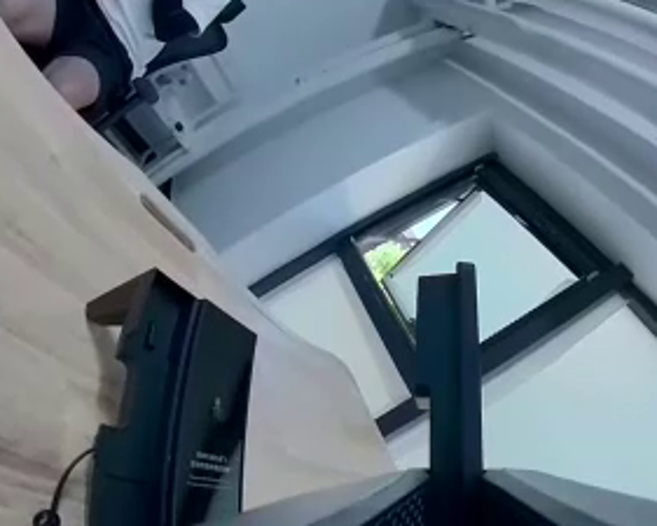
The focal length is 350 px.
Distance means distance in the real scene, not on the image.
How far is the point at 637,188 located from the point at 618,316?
0.491m

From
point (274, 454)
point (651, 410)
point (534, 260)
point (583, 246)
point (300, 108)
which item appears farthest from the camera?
point (300, 108)

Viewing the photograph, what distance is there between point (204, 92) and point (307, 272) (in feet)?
4.038

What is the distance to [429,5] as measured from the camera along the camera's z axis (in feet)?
6.063

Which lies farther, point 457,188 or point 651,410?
point 457,188

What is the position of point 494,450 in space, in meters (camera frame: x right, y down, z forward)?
(0.514, 0.628, 0.980)

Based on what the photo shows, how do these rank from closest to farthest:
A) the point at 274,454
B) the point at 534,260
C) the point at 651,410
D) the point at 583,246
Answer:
the point at 274,454 → the point at 651,410 → the point at 583,246 → the point at 534,260

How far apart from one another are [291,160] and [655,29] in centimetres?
162.1

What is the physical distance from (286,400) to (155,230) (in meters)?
0.310

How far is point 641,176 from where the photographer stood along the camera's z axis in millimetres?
932

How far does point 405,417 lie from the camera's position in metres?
1.081

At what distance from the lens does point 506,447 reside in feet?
3.162

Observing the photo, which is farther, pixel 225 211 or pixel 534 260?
pixel 225 211

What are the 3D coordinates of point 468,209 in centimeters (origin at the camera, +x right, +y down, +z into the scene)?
(69.6, -29.0, 171.1)

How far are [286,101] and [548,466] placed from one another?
203.4cm

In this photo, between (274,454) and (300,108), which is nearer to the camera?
(274,454)

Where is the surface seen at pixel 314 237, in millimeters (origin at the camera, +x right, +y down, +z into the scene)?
(-66, -119, 1709)

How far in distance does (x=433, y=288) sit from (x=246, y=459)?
0.349 m

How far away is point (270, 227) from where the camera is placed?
1602mm

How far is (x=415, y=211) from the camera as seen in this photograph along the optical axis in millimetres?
1681

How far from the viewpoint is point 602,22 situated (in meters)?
0.821

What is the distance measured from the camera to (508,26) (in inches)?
51.07

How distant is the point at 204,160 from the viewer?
2240mm
